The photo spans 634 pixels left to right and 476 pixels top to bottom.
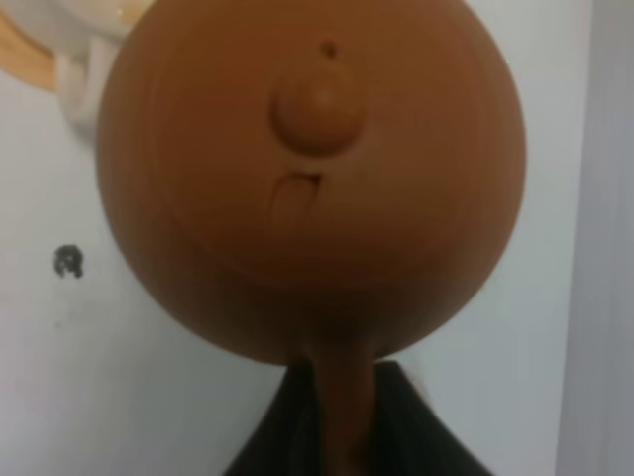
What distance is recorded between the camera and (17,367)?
171 millimetres

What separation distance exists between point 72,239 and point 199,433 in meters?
0.08

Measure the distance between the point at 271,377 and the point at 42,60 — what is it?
0.453ft

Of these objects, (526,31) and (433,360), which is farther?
(526,31)

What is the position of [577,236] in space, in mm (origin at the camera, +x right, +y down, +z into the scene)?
(195, -4, 449)

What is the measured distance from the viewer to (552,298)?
0.40 meters

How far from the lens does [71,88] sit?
0.17 meters

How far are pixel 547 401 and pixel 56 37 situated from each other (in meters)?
0.37

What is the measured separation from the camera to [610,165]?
432 millimetres

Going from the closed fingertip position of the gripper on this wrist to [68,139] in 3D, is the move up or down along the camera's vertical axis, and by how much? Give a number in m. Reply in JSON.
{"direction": "up", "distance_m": 0.061}

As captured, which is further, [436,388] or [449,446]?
[436,388]

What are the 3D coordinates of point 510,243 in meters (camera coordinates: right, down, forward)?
(0.118, 0.001, 0.362)

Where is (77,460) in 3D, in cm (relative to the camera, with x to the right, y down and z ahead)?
(-7.3, 6.7, 18.5)

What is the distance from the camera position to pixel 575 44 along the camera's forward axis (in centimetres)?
40.6

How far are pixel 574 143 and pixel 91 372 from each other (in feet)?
1.16

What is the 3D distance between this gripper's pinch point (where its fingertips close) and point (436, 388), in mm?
209

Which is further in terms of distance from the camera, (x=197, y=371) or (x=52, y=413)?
(x=197, y=371)

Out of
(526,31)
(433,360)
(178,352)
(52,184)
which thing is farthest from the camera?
(526,31)

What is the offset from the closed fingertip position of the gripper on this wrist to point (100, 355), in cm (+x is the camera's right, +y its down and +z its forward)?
(-7.2, 0.5, 6.8)

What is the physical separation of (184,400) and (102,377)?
1.27 inches

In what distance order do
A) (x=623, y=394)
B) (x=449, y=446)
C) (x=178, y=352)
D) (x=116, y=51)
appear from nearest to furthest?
(x=449, y=446) < (x=116, y=51) < (x=178, y=352) < (x=623, y=394)

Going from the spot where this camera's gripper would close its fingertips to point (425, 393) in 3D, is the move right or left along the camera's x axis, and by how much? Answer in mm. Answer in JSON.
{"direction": "right", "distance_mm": 52}

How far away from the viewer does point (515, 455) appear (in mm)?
380

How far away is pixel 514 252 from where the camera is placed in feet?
1.20

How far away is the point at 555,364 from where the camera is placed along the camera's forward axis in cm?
41.2

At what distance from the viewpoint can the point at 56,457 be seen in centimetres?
18.1

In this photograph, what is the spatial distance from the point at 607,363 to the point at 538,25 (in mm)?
239
